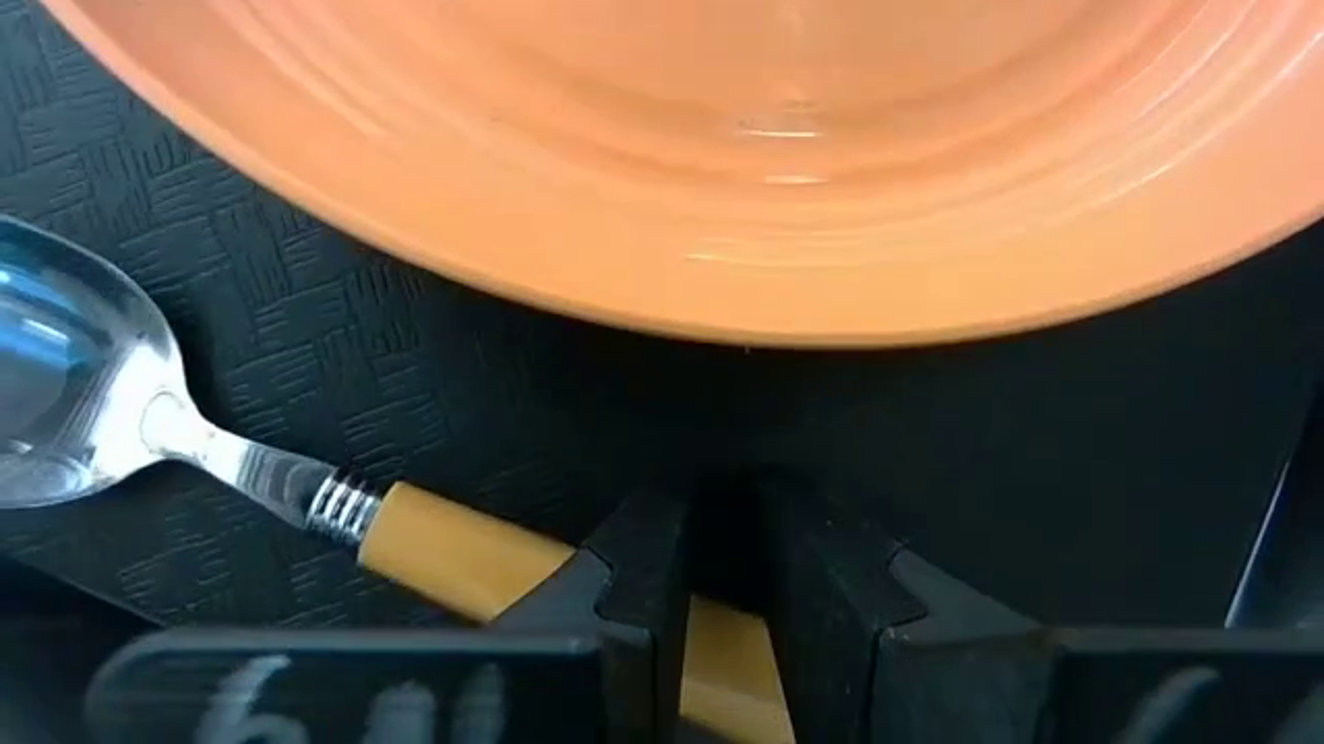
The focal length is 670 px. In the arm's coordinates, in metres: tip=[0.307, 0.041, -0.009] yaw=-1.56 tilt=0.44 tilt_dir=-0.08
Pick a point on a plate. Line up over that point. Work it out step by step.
Plate: at (727, 153)
Going straight down, the gripper lands at: (727, 493)
Offset right in the picture: about 0.000 m
Offset up in the picture: about 0.054 m
Picture right, in the arm's axes = (cos(yaw), sin(yaw)) = (cos(-1.56), sin(-1.56)) = (0.011, -1.000)
Picture up, in the arm's axes = (-sin(yaw), cos(yaw)) = (1.000, 0.011)
Move = offset right * picture right + offset up * picture up = 0.000 * (0.011, -1.000) + 0.054 * (1.000, 0.011) = (0.054, 0.001) m
Target = tip + move = (0.307, 0.041) + (0.054, 0.001) = (0.361, 0.042) m
Distance to move = sqrt(0.054^2 + 0.001^2) = 0.054 m
Already lined up (within 0.02 m)? 0.054 >= 0.02, so no
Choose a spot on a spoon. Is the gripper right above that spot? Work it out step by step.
Spoon: at (251, 486)
Going straight down, the gripper lands at: (727, 493)
Offset right in the picture: about -0.074 m
Offset up in the picture: about 0.002 m
Picture right, in the arm's axes = (cos(yaw), sin(yaw)) = (cos(-1.56), sin(-1.56)) = (0.011, -1.000)
Picture up, in the arm's axes = (-sin(yaw), cos(yaw)) = (1.000, 0.011)
Move = offset right * picture right + offset up * picture up = -0.074 * (0.011, -1.000) + 0.002 * (1.000, 0.011) = (0.001, 0.074) m
Target = tip + move = (0.307, 0.041) + (0.001, 0.074) = (0.308, 0.115) m
Distance to move = sqrt(0.001^2 + 0.074^2) = 0.074 m
Lined up (within 0.02 m)? 0.074 >= 0.02, so no
